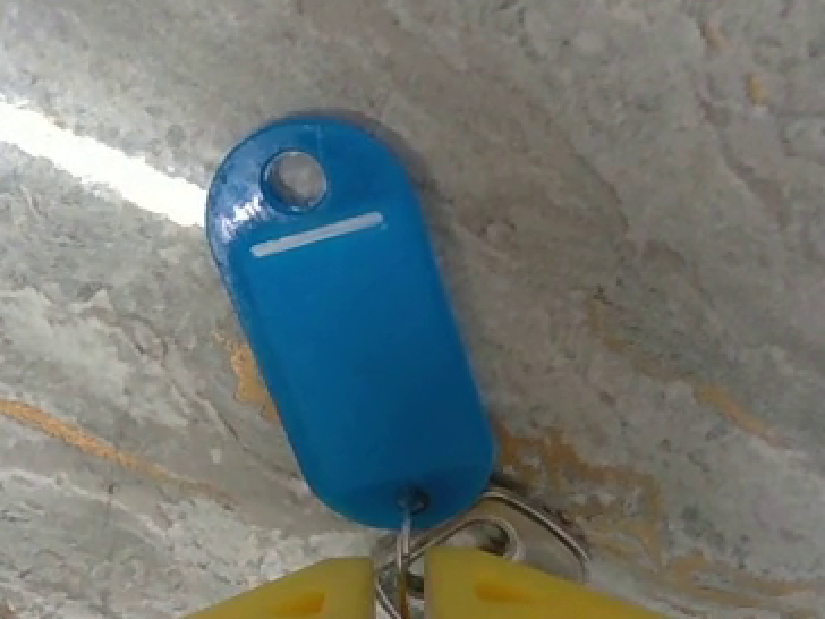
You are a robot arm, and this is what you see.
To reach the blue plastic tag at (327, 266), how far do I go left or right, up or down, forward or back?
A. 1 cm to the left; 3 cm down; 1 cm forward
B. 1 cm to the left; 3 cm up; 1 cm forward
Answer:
B
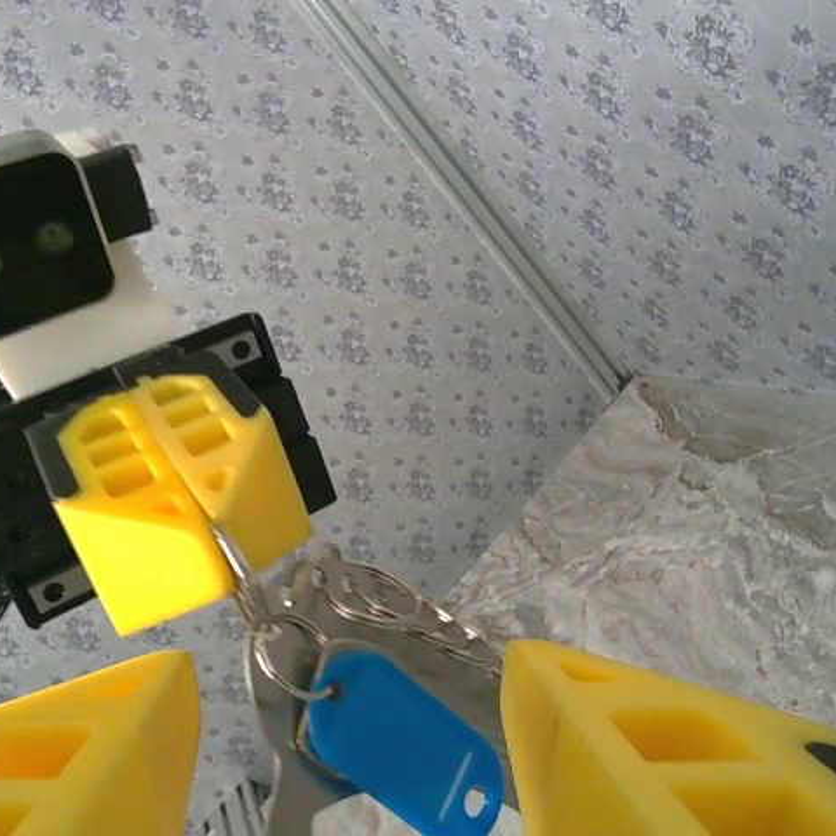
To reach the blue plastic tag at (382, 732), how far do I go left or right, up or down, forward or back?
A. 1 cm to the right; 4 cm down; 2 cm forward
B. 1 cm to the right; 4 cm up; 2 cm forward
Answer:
A
